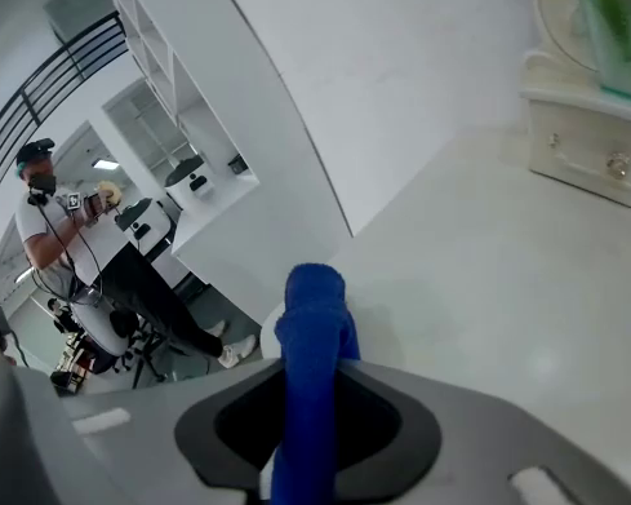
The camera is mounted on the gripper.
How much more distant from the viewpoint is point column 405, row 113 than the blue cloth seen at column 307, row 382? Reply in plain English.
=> By about 26.4 cm.
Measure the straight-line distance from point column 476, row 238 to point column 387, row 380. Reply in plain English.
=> They're about 12.9 cm apart.
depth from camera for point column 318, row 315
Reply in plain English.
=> Point column 318, row 315 sits about 9.2 cm away.
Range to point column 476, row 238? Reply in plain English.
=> Looks like 12.7 cm.
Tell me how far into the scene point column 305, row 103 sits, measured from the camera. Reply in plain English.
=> 52.6 cm.
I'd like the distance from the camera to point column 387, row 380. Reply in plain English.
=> Around 7.1 cm.
